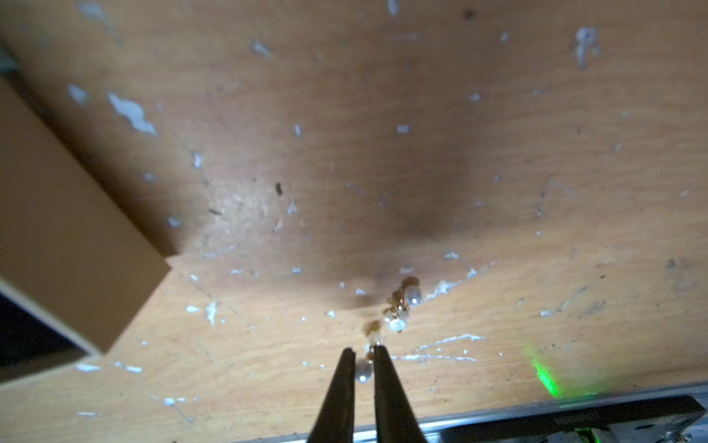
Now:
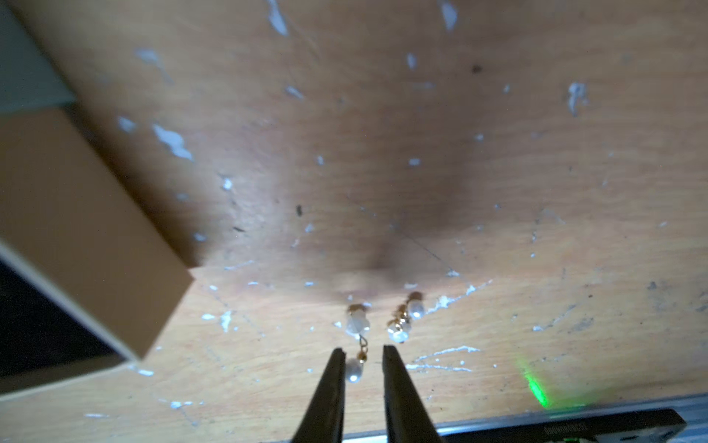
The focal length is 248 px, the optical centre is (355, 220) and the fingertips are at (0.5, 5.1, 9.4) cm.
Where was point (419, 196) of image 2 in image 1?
[410, 169]
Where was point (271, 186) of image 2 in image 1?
[245, 162]
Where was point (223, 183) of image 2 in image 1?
[192, 160]
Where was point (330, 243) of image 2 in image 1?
[315, 225]
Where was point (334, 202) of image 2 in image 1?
[316, 178]
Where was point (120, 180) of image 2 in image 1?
[80, 160]
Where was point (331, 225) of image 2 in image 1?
[315, 205]
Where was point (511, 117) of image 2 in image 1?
[510, 72]
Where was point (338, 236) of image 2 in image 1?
[324, 217]
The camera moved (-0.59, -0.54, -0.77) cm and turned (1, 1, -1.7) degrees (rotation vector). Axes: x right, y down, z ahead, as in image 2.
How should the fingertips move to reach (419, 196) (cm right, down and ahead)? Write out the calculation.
Same point in image 1: (410, 169)
Lens distortion: small
Corrected for the turn = (410, 169) rotated by (-1, -1, 1.7) degrees = (407, 175)
Disparity in y = 175 - 196 = -21 px
Pixels from centre = 175 - 220 = -45 px
Depth = (focal length * move down - pixels from centre * move ahead) / disparity = (248 * (-0.54) - (-45) * (-0.77)) / (-21) = (-133.92 - 34.65) / (-21) = -168.57 / (-21) = 8.0 cm
Right of the camera = (x - centre x) * depth / focal length = (419 - 355) * 8.0 / 248 = 2.1 cm
Down from the camera = (y - centre y) * depth / focal length = (196 - 220) * 8.0 / 248 = -0.8 cm
From the fingertips = (right, down, depth) - fingertips = (2.1, -0.8, 8.0) - (0.5, 5.1, 9.4) = (1.6, -5.9, -1.4) cm
Between the fingers? no
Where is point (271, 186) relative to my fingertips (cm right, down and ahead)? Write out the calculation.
Same point in image 1: (245, 162)
Lens distortion: small
Corrected for the turn = (245, 162) rotated by (-1, -1, 1.7) degrees = (242, 163)
Disparity in x = 242 - 271 = -29 px
Pixels from centre = 242 - 355 = -113 px
Depth = (focal length * move right - pixels from centre * move ahead) / disparity = (248 * (-0.59) - (-113) * (-0.77)) / (-29) = (-146.32 - 87.01) / (-29) = -233.33 / (-29) = 8.0 cm
Right of the camera = (x - centre x) * depth / focal length = (271 - 355) * 8.0 / 248 = -2.7 cm
Down from the camera = (y - centre y) * depth / focal length = (186 - 220) * 8.0 / 248 = -1.1 cm
From the fingertips = (right, down, depth) - fingertips = (-2.7, -1.1, 8.0) - (0.5, 5.1, 9.4) = (-3.2, -6.2, -1.4) cm
Between the fingers? no
